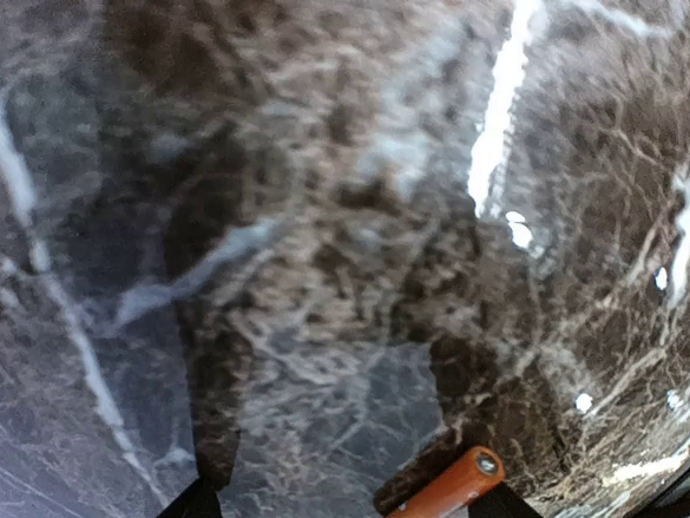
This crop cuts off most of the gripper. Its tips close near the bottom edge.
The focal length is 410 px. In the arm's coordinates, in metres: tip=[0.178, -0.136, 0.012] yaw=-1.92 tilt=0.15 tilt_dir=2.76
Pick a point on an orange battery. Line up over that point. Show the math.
Orange battery: pixel (477, 472)
Going straight down, the gripper lands at: (346, 492)
Gap right in the picture ≈ 0.029 m
Gap up in the picture ≈ 0.017 m
Picture right, in the arm's axes = (cos(yaw), sin(yaw)) = (cos(-1.92), sin(-1.92)) = (-0.342, -0.940)
Picture up, in the arm's axes = (-sin(yaw), cos(yaw)) = (0.940, -0.342)
Move = gap right * picture right + gap up * picture up = 0.029 * (-0.342, -0.940) + 0.017 * (0.940, -0.342) = (0.006, -0.033) m
Target = tip + move = (0.178, -0.136) + (0.006, -0.033) = (0.184, -0.169) m
Length of the move = sqrt(0.006^2 + (-0.033)^2) = 0.034 m
Lined up before the move (within 0.02 m)? 0.034 >= 0.02, so no
